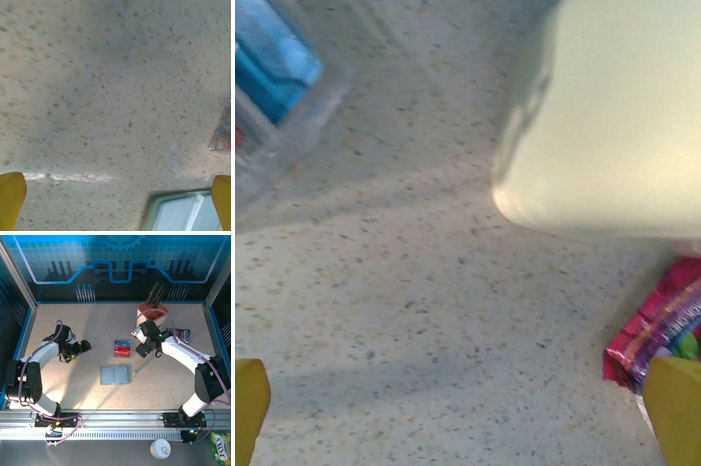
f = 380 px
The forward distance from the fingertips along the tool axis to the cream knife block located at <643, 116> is 0.06 meters.
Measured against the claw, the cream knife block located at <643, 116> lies right.
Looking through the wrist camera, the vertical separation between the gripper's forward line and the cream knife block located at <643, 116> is 0.05 meters up.
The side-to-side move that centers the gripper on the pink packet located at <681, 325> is 0.14 meters right.
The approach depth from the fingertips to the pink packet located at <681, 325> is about 0.11 meters.
